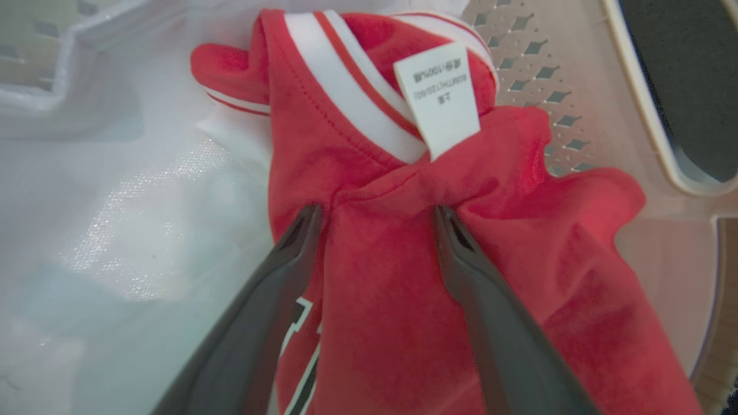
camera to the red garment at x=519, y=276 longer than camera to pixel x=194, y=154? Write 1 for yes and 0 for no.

0

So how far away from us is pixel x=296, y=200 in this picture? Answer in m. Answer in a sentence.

The distance between the lens and pixel x=296, y=200 is 0.100m.

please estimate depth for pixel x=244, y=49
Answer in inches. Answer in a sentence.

Measured from the camera, pixel x=244, y=49 is 4.1in away.

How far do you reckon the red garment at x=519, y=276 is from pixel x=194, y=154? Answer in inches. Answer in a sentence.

The actual distance between the red garment at x=519, y=276 and pixel x=194, y=154 is close to 5.7in.

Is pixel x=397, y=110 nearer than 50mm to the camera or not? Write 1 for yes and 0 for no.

0

